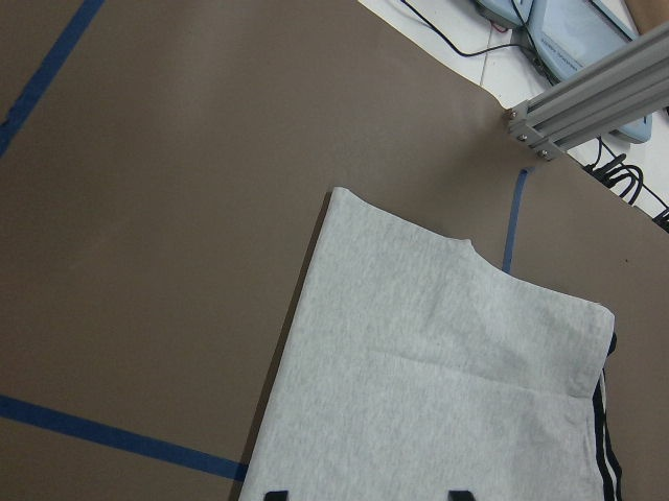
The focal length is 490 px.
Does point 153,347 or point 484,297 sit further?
point 484,297

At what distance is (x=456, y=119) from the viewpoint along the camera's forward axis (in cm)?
48.1

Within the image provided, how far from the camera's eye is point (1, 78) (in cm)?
28.9

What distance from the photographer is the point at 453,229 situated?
0.448 metres

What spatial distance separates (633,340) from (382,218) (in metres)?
0.355

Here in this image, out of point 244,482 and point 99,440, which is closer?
point 99,440

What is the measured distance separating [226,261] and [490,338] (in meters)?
0.247

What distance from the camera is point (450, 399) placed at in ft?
1.308

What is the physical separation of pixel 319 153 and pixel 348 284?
10.8 centimetres

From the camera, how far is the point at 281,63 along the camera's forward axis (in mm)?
392

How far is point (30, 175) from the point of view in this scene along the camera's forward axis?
285 mm

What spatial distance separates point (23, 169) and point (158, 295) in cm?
10.7

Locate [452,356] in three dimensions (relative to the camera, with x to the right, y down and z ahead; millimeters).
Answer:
(99, 87, 409)

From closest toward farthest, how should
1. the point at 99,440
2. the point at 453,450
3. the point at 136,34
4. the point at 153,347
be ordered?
the point at 99,440 < the point at 153,347 < the point at 136,34 < the point at 453,450

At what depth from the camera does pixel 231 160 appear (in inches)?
13.82

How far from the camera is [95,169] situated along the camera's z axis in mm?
304

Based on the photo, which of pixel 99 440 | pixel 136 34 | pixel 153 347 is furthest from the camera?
pixel 136 34

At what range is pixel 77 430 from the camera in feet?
0.879

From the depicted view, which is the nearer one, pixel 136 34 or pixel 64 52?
pixel 64 52

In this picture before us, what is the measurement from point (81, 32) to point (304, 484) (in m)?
0.333

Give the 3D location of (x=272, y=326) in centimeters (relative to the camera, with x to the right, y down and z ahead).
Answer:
(-4.4, 5.1, 33.8)

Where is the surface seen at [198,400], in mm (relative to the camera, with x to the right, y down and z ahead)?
(-85, 91, 302)

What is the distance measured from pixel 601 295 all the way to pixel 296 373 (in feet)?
1.246
